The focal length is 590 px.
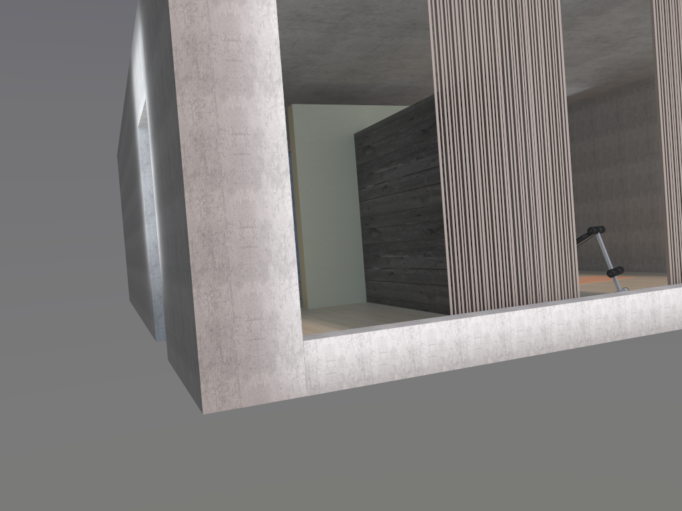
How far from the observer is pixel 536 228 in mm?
4209

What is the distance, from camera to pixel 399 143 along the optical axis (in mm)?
6393

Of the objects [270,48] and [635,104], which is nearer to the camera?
[270,48]

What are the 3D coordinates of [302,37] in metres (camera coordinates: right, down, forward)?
(-0.37, -2.08, 5.63)

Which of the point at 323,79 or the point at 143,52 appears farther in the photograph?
the point at 323,79

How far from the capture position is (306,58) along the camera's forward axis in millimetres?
6266

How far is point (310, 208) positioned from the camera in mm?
7272

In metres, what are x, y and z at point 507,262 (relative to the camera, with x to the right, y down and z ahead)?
(1.15, 0.05, 4.07)

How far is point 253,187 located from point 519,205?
1.98 metres

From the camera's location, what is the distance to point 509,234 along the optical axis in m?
4.08

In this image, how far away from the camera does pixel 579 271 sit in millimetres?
9800

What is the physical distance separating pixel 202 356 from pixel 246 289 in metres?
0.42

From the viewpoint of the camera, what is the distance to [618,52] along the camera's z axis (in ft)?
22.9

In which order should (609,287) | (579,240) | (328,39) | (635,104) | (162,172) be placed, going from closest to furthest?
(162,172) < (328,39) < (579,240) < (609,287) < (635,104)

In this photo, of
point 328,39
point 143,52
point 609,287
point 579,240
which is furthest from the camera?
point 609,287

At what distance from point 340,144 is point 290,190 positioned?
4293 millimetres

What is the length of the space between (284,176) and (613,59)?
5754 mm

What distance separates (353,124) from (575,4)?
2984 millimetres

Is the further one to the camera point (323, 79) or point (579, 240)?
point (323, 79)

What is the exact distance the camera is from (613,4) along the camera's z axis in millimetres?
5388

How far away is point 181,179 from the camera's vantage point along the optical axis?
10.2ft

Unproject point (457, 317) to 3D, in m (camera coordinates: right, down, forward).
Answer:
(0.74, 0.39, 3.76)

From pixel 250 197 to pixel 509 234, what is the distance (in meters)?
1.89
